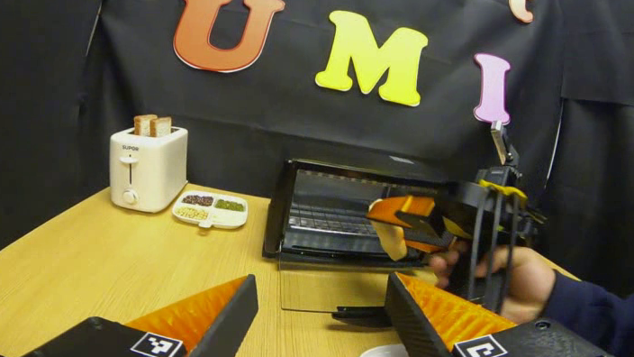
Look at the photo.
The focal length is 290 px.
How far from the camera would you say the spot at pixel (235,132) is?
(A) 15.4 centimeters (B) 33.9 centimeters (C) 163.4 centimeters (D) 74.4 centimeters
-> (D)
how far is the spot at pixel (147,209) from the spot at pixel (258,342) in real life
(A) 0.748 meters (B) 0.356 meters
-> (B)
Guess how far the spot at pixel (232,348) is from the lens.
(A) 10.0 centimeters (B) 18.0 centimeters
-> (A)
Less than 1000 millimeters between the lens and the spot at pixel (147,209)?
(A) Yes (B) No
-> (A)
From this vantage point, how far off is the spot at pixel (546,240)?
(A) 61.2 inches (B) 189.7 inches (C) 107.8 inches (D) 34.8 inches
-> (D)
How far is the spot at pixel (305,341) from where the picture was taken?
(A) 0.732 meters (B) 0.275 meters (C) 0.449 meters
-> (B)
